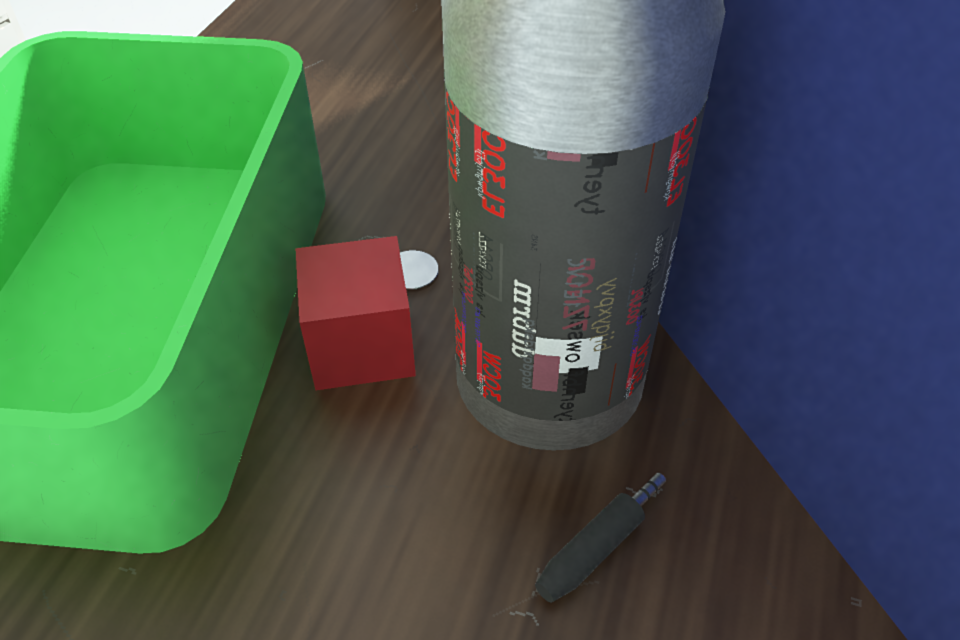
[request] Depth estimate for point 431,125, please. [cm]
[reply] Relative to the camera, point 431,125 sits at a depth of 37.0 cm.
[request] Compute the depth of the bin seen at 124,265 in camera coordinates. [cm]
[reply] The distance between the lens and the bin seen at 124,265 is 30.9 cm.
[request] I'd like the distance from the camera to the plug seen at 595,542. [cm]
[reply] The distance between the camera and the plug seen at 595,542 comes out to 22.8 cm.
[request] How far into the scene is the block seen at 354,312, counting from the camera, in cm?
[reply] Looking through the camera, the block seen at 354,312 is about 25.4 cm away.
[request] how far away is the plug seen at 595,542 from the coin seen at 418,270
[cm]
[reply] Going straight from the coin seen at 418,270 to the plug seen at 595,542 covers 12.2 cm.
